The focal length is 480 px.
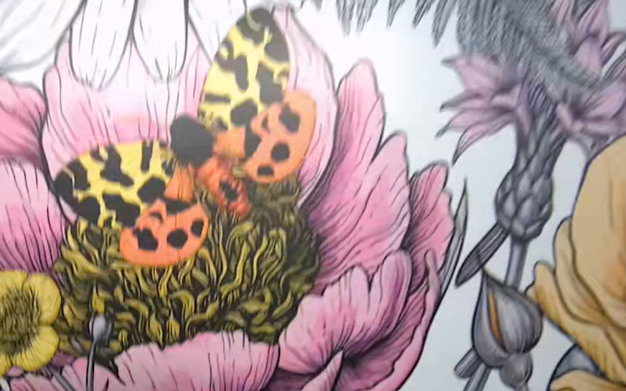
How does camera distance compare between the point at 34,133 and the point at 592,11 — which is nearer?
the point at 34,133

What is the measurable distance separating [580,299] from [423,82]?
179 mm

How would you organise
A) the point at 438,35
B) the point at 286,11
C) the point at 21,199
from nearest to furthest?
1. the point at 21,199
2. the point at 286,11
3. the point at 438,35

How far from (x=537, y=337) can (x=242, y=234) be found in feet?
0.706

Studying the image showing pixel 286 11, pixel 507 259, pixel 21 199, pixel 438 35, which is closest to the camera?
pixel 21 199

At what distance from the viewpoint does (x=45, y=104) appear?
24.0 centimetres

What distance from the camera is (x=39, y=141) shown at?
240 mm

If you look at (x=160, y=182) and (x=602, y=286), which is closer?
(x=160, y=182)

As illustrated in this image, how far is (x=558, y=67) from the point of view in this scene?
0.371m

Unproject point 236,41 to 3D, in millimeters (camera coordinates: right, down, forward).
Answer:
(-46, -83, 284)

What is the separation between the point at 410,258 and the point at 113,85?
0.211 m

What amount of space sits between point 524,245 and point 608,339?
3.67 inches

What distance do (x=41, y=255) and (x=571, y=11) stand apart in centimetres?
35.0

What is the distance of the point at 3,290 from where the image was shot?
0.237 meters

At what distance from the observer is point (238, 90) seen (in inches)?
11.28

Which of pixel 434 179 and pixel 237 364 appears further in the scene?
pixel 434 179

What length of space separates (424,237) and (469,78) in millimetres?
94

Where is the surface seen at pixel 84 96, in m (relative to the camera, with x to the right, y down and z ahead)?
(-0.126, -0.053, 0.249)

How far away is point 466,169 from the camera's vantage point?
0.352 metres

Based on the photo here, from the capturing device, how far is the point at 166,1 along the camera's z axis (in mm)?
265

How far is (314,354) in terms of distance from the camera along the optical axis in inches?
12.62

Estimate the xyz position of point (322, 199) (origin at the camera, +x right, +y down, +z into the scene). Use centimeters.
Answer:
(0.2, 0.3, 31.5)

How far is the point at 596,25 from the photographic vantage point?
37.9cm
